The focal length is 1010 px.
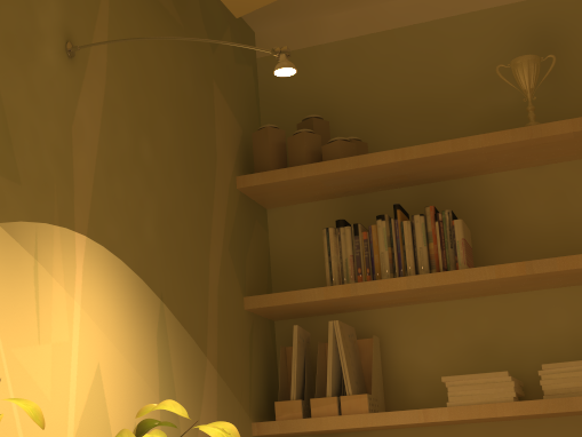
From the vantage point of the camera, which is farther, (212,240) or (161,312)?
(212,240)

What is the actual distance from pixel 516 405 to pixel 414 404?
0.46 metres

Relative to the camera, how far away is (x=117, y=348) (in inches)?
91.8

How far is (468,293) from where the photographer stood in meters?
3.22

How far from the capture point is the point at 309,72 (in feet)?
12.0

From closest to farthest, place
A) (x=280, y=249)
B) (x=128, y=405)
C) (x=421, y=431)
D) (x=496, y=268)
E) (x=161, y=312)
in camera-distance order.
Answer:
(x=128, y=405) < (x=161, y=312) < (x=496, y=268) < (x=421, y=431) < (x=280, y=249)

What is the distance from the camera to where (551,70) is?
340 centimetres

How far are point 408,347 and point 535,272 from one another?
550mm

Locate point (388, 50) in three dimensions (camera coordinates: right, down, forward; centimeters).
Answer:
(33, -57, 359)

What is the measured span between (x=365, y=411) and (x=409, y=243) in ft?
1.75

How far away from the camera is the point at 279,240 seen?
11.7ft

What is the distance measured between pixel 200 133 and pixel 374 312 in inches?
33.7

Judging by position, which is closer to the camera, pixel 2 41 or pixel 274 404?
pixel 2 41

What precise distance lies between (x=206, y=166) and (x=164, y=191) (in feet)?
1.18

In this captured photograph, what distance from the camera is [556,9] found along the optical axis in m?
3.44

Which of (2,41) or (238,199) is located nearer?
(2,41)

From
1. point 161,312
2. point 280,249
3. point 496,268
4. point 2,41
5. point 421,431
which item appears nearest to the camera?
point 2,41

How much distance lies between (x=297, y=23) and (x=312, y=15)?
0.23 ft

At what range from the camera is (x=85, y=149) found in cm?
233

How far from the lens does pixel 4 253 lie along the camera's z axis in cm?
193

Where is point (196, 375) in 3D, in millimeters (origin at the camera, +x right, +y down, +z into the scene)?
(-261, 432, 2757)

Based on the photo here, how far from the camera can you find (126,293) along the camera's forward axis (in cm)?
242

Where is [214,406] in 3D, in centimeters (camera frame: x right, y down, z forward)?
(-22, 54, 285)
